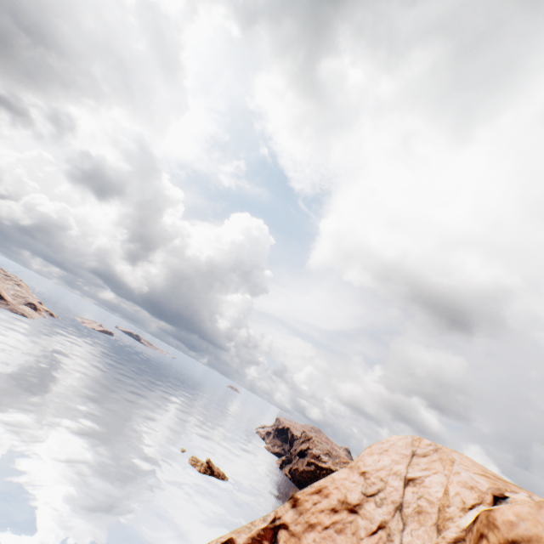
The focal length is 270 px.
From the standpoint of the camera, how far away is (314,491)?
4203 cm

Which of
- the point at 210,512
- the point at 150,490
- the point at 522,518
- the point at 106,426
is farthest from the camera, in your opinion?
the point at 106,426

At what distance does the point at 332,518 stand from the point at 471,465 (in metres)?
19.7

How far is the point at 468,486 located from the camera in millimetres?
27594

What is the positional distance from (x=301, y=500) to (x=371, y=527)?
1226 centimetres

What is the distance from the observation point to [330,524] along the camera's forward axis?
121 ft

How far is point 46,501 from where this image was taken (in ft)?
106

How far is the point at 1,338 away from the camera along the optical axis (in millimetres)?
75375

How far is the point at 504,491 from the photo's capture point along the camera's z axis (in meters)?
25.6

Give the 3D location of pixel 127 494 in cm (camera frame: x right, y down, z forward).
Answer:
(-2197, 3389, 4147)

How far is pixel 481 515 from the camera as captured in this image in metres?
10.4

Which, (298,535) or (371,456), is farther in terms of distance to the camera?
(371,456)

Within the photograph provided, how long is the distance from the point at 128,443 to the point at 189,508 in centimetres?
1974

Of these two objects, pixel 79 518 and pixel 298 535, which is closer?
pixel 79 518

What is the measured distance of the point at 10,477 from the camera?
3300cm

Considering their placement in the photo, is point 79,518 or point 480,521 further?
point 79,518

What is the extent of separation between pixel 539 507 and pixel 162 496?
54.3m

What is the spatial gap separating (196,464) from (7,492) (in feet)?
132

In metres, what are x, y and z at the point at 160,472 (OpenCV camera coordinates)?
(-21.61, 38.71, 52.59)

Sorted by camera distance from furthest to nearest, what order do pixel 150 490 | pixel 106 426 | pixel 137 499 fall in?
1. pixel 106 426
2. pixel 150 490
3. pixel 137 499

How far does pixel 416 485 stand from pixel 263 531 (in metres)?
22.5

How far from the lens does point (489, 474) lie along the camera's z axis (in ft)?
97.3

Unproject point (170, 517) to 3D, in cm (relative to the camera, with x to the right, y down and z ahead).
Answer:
(-1554, 3753, 4162)
